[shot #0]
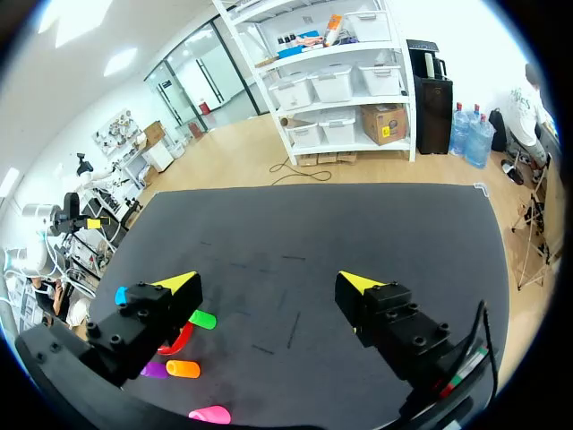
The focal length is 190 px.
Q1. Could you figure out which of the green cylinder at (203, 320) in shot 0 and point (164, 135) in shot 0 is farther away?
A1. point (164, 135) in shot 0

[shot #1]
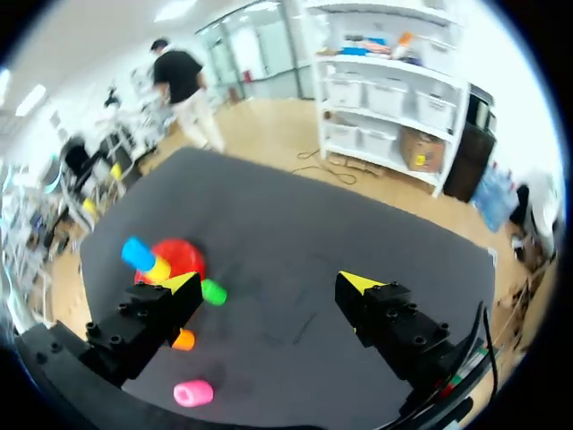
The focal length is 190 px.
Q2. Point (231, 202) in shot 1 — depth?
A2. 0.44 meters

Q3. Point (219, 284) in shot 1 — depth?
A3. 0.31 meters

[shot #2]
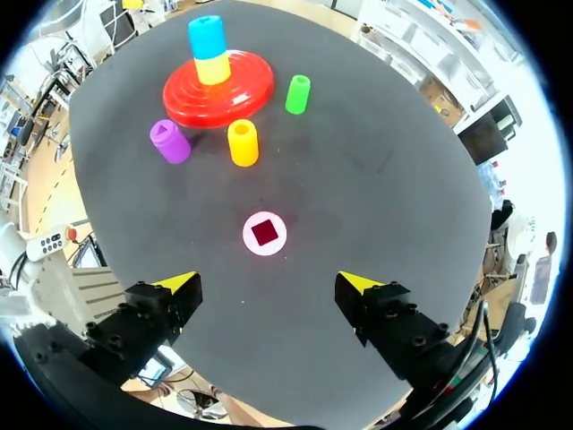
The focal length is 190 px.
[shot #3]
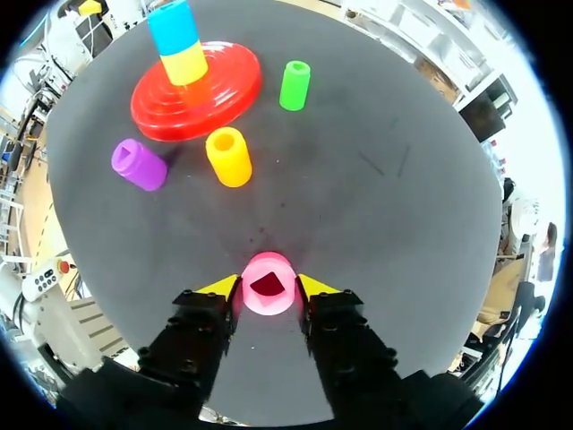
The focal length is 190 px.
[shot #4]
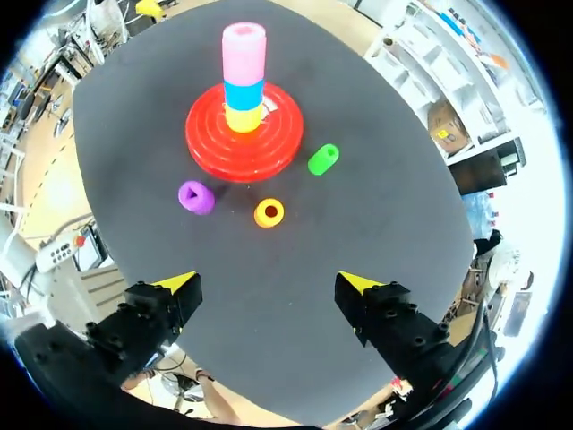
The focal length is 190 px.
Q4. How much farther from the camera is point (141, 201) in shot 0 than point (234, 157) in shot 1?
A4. 2.38 meters

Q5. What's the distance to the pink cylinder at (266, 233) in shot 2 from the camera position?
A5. 0.15 meters

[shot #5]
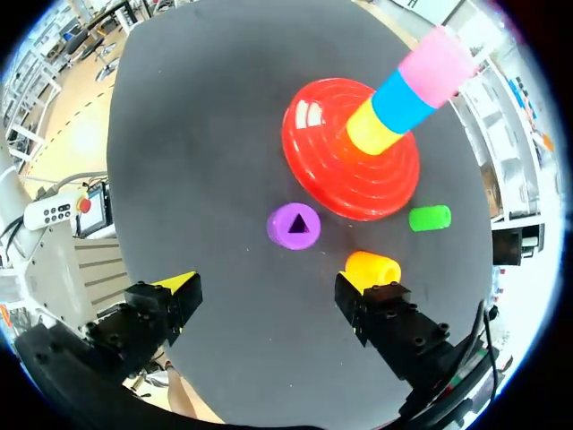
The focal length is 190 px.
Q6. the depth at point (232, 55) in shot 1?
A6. 3.23 meters

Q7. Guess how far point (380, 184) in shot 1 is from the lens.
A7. 1.31 meters

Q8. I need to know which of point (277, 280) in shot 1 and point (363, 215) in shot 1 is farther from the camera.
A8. point (363, 215) in shot 1

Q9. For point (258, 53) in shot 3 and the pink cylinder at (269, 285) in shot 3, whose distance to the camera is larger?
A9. point (258, 53) in shot 3

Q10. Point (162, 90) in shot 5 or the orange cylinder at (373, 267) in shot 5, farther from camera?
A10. point (162, 90) in shot 5

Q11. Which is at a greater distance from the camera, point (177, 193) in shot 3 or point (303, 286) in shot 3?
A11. point (177, 193) in shot 3

